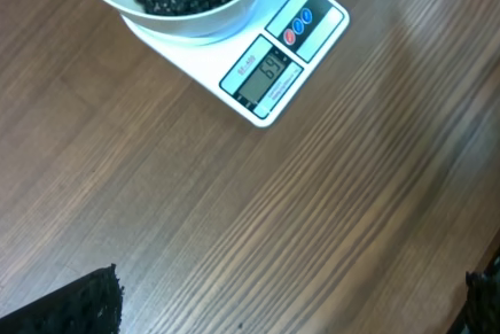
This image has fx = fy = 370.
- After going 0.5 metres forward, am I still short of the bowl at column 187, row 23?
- no
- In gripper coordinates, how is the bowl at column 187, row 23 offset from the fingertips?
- Move 8.7 centimetres left, 4.1 centimetres up and 22.9 centimetres forward.
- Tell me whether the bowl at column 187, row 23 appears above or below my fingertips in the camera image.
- In the camera image, the bowl at column 187, row 23 is above the fingertips.
